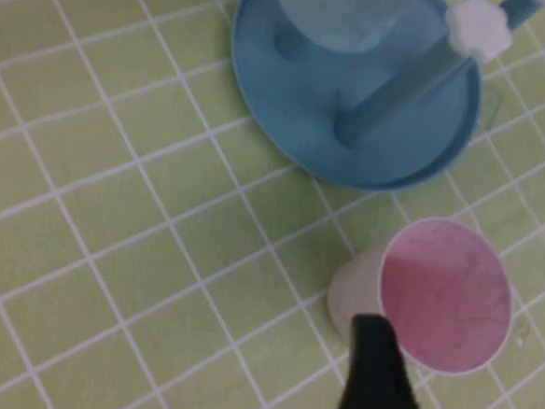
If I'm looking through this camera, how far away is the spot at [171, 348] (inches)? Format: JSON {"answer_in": 13.8}
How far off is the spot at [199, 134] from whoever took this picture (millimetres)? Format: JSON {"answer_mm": 402}
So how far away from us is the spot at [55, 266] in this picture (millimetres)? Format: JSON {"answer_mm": 346}
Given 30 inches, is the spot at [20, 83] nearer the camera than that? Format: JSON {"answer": true}
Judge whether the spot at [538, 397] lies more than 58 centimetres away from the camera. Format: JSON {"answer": false}
